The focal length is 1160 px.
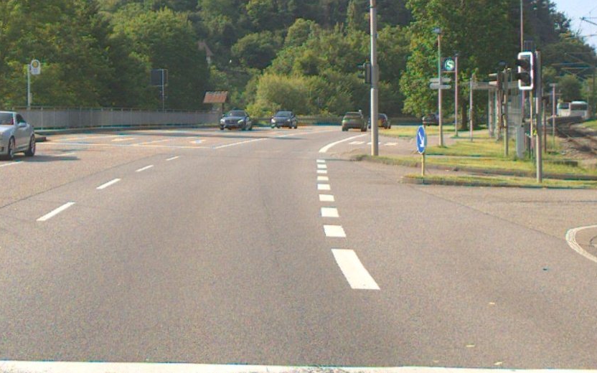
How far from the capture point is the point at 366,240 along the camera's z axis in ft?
48.1

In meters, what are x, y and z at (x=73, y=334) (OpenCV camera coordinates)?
(-1.52, 0.96, 7.82)

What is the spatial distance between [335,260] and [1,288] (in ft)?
12.8

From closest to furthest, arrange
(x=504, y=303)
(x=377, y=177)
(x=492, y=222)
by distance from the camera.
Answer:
1. (x=504, y=303)
2. (x=492, y=222)
3. (x=377, y=177)

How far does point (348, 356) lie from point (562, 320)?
2320 mm

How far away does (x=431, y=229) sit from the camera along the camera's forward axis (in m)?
16.3

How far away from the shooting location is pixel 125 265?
1133 centimetres

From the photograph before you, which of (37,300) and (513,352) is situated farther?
(37,300)

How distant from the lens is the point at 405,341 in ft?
26.2

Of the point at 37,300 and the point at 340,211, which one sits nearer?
the point at 37,300

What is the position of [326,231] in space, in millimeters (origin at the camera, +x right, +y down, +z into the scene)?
(364, 554, 15400)

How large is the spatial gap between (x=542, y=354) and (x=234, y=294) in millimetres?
2928

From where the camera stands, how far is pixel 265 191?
2238cm

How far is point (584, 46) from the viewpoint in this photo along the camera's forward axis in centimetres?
7107

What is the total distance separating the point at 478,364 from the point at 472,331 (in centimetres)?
124

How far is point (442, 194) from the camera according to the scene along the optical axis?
2376 cm

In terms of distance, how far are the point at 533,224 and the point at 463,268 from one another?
5.90m

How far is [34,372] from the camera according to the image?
671 centimetres

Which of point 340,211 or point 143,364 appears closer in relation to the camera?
point 143,364

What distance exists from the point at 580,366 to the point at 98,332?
3.12m

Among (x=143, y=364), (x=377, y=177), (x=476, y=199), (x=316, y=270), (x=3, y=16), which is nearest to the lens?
(x=143, y=364)

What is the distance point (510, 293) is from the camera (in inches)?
414

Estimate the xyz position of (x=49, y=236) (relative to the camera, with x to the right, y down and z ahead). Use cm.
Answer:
(-295, 57, 1367)
